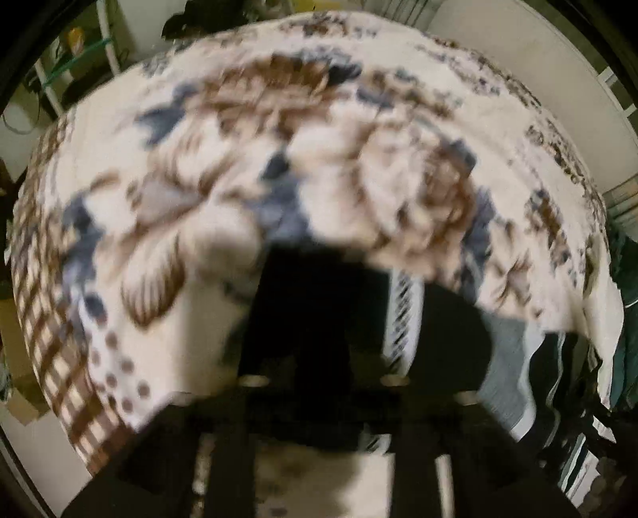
**Question:** Give me the range from the camera to the spot at [143, 338]. Answer in a sentence.
**Answer:** The spot at [143, 338] sits 4 inches from the camera.

**Question:** So how far away from us is the spot at [132, 287] in this picture? Answer in a sentence.
**Answer:** Relative to the camera, the spot at [132, 287] sits at a depth of 5 inches.

**Question:** What's the distance to the spot at [510, 154] from the camera position? Answer in a sentence.
**Answer:** The camera is separated from the spot at [510, 154] by 10 inches.

